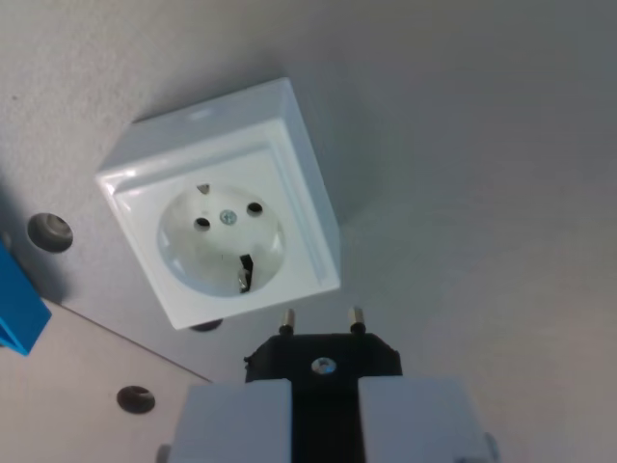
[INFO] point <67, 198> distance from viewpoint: 9.4 inches
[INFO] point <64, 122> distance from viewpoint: 8.8 inches
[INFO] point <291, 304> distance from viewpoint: 10.1 inches
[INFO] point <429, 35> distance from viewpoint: 8.2 inches
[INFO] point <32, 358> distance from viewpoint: 10.8 inches
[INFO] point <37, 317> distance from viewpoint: 9.7 inches
